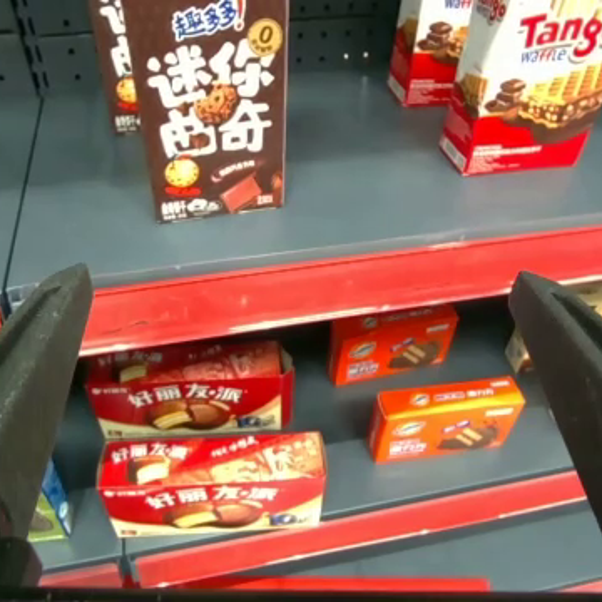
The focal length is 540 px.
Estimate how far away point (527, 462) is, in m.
0.70
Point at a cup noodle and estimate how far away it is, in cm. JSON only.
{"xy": [545, 44], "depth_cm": 37.7}
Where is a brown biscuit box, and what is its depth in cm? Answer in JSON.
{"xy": [208, 44], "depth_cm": 31.3}
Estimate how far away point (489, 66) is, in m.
0.38
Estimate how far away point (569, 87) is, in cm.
39.8
